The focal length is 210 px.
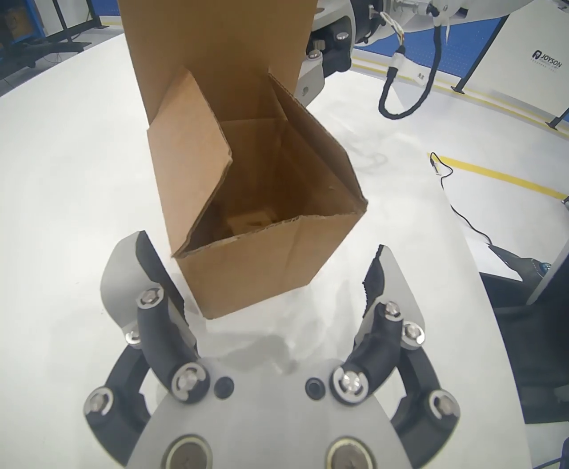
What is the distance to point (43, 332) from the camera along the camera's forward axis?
11.5 cm

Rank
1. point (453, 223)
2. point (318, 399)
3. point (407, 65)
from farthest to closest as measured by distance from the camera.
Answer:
point (453, 223) → point (407, 65) → point (318, 399)

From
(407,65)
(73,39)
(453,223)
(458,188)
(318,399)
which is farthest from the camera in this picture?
(73,39)

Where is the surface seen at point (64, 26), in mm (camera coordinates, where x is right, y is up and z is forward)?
(-2202, 2247, 1891)

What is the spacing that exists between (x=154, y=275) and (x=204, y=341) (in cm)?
6.4

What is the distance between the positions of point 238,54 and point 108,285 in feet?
0.39

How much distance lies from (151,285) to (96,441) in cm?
9.2

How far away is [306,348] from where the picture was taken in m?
0.14

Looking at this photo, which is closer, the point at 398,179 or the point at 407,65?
the point at 407,65

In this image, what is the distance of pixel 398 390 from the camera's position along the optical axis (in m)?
0.13

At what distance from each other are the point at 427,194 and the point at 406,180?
0.03 metres

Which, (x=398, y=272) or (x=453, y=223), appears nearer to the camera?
(x=398, y=272)

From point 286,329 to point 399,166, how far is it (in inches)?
10.28

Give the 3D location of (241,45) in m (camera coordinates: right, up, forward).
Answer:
(-0.014, 0.091, 0.096)

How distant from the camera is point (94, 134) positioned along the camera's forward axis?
0.726 feet

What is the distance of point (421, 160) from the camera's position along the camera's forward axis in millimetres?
295

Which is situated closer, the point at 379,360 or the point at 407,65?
the point at 379,360

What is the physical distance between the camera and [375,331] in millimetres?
75

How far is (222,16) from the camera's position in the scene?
0.09 m

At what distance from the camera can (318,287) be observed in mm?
162

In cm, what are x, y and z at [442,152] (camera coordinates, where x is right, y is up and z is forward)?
(128.3, 65.0, 152.8)

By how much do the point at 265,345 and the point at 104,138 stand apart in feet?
0.86

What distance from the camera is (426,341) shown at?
0.15 metres
